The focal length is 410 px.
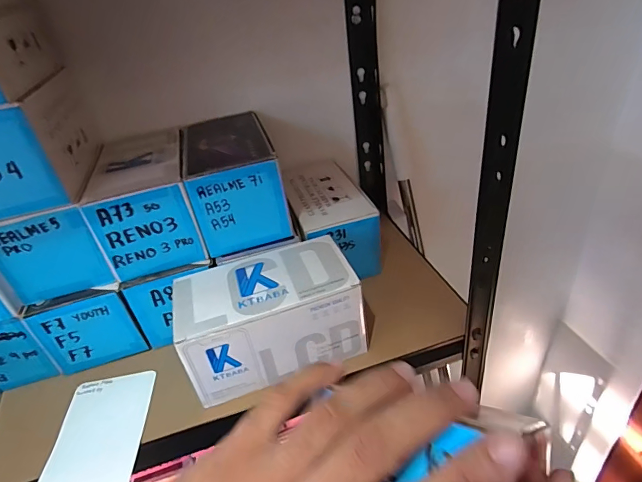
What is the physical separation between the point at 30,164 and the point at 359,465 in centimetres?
36.8

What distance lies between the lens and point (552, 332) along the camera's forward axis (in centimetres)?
107.7

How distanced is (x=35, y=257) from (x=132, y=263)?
3.46 inches

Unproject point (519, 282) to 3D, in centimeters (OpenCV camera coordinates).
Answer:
(50.4, 10.5, 103.7)

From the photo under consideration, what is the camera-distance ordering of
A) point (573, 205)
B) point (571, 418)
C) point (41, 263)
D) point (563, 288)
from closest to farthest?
point (41, 263) < point (573, 205) < point (563, 288) < point (571, 418)

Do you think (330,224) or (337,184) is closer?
(330,224)

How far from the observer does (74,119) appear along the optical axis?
44.1 cm

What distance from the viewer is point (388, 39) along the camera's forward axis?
0.589m

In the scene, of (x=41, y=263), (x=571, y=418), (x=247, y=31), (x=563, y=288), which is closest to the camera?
(x=41, y=263)

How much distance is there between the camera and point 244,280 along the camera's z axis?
0.409 meters

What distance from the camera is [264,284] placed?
39.9cm

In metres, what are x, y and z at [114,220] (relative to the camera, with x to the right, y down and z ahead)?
(-0.201, -0.020, 0.395)

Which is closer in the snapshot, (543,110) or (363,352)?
(363,352)

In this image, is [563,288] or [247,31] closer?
[247,31]

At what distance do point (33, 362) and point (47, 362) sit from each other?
0.50 inches

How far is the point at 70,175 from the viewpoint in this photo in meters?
0.392

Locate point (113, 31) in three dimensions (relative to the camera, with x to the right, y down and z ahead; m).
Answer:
(-0.233, -0.234, 0.457)

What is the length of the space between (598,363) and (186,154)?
1029 mm

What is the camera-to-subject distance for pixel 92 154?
18.27 inches

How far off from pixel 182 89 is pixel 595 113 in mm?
763

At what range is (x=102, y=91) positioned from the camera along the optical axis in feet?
1.566

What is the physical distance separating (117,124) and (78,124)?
5.7 centimetres

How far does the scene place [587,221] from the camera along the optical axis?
0.865 metres
